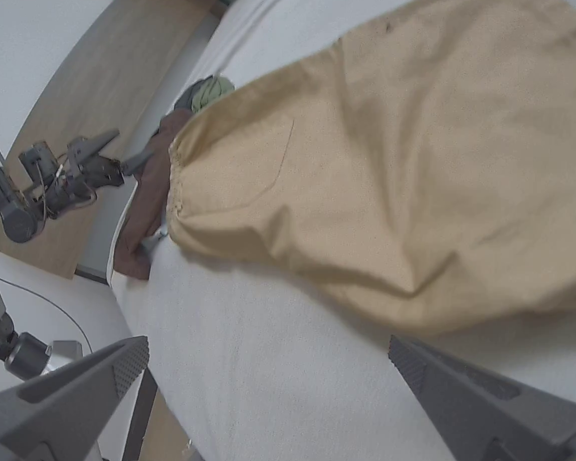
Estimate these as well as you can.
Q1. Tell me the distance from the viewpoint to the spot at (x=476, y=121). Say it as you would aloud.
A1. Thirteen centimetres

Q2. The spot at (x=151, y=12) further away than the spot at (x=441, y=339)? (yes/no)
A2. Yes

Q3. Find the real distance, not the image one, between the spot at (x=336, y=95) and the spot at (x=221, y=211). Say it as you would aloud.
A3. Sixteen centimetres

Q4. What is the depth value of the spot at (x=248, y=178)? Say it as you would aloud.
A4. Twenty-four centimetres

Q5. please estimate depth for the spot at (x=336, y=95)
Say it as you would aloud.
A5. Twenty-two centimetres

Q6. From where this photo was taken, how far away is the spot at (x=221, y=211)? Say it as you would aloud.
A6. Twenty-four centimetres

